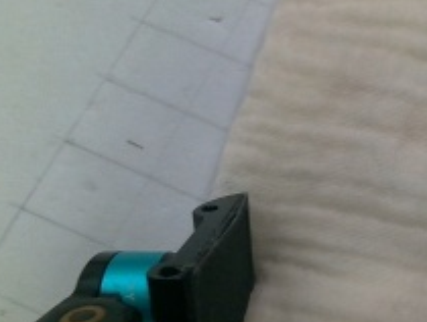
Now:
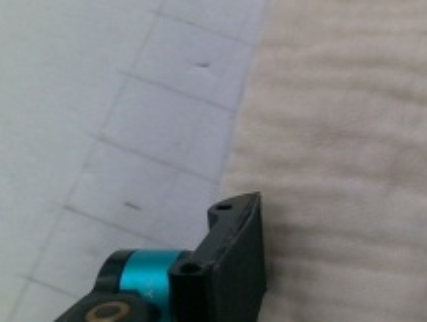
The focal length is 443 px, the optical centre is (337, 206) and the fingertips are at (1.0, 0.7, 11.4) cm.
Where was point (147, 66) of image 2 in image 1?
[161, 15]
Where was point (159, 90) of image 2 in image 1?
[171, 38]
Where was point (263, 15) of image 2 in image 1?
out of view
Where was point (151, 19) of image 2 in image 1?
out of view
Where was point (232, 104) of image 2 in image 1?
[242, 57]
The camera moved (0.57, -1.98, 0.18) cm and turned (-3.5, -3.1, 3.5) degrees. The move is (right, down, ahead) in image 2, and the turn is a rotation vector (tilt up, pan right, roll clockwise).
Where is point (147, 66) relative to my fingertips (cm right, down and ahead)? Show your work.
Match in image 1: (161, 15)
Lens distortion: small
Without the rotation = (161, 15) rotated by (3.5, 3.1, -3.5) degrees = (172, -3)
Shift in y = -3 - 66 = -69 px
Pixels from centre = -3 - 206 = -209 px
Depth = (focal length · move down - pixels from centre · move ahead) / shift = (443 · (-1.98) - (-209) · 0.18) / (-69) = (-877.14 - (-37.62)) / (-69) = -839.52 / (-69) = 12.2 cm
Right of the camera = (x - centre x) · depth / focal length = (147 - 337) · 12.2 / 443 = -5.2 cm
Down from the camera = (y - centre y) · depth / focal length = (66 - 206) · 12.2 / 443 = -3.9 cm
Offset = (right, down, depth) - fingertips = (-5.2, -3.9, 12.2) - (1.0, 0.7, 11.4) = (-6.2, -4.6, 0.8) cm
Would the fingertips close on that exact spot? no
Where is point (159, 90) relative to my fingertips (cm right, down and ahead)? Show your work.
Match in image 1: (171, 38)
Lens distortion: small
Without the rotation = (171, 38) rotated by (3.5, 3.1, -3.5) degrees = (183, 20)
Shift in y = 20 - 90 = -70 px
Pixels from centre = 20 - 206 = -186 px
Depth = (focal length · move down - pixels from centre · move ahead) / shift = (443 · (-1.98) - (-186) · 0.18) / (-70) = (-877.14 - (-33.48)) / (-70) = -843.66 / (-70) = 12.1 cm
Right of the camera = (x - centre x) · depth / focal length = (159 - 337) · 12.1 / 443 = -4.9 cm
Down from the camera = (y - centre y) · depth / focal length = (90 - 206) · 12.1 / 443 = -3.2 cm
Offset = (right, down, depth) - fingertips = (-4.9, -3.2, 12.1) - (1.0, 0.7, 11.4) = (-5.9, -3.9, 0.7) cm
Would the fingertips close on that exact spot? no
